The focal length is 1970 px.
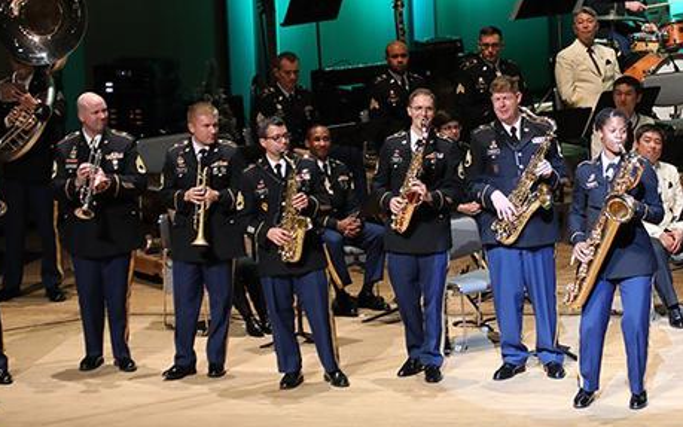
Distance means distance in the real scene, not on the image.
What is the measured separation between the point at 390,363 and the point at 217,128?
1.88 m

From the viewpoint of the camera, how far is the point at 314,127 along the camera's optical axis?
1231cm

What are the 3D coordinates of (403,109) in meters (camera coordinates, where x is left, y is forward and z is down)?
(-0.49, 15.45, -0.82)

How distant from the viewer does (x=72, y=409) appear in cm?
1179

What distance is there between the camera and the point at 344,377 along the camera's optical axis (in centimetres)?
1197

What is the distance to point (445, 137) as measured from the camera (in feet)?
39.6

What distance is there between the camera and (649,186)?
36.3 feet

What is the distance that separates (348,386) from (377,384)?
0.57ft

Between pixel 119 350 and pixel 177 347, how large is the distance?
0.45 m

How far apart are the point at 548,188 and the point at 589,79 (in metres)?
4.63

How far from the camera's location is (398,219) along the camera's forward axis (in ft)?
39.2

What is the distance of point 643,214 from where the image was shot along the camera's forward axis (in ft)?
35.7

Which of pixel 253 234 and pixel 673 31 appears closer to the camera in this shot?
pixel 253 234

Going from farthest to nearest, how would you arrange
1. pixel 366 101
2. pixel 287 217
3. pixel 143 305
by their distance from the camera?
pixel 366 101
pixel 143 305
pixel 287 217

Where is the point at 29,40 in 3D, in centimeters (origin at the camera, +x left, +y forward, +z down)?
(227, 1455, -126)

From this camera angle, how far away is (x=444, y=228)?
1205 cm

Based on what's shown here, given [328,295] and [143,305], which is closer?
[328,295]

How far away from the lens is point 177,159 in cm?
1218

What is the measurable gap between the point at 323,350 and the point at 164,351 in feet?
5.44

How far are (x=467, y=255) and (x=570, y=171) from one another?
4.78 meters

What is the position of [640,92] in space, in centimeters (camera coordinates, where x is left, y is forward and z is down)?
(-221, 1449, -89)

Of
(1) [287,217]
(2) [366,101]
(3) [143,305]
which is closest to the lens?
(1) [287,217]

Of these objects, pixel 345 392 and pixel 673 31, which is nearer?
pixel 345 392
